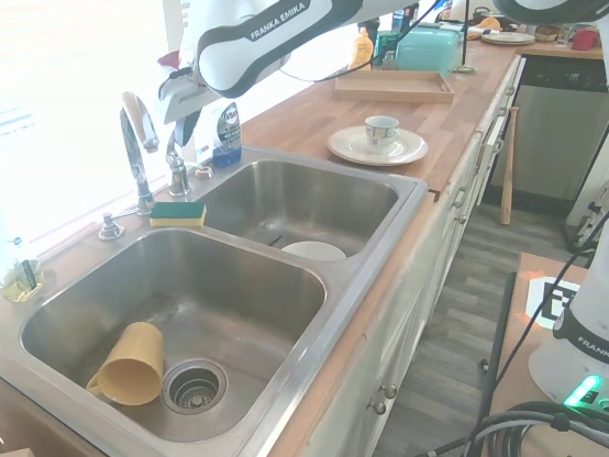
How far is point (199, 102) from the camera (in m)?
0.81
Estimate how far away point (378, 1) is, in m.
0.53
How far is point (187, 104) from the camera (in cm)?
77.9
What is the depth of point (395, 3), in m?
0.54
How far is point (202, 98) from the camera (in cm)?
80.9
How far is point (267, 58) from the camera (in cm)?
58.0
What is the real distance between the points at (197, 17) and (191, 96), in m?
0.14
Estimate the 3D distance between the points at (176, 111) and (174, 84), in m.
0.05
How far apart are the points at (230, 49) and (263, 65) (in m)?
0.05
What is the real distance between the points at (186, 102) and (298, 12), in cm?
29.7
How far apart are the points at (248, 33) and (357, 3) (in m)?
0.14
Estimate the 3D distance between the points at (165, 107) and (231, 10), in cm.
18.6
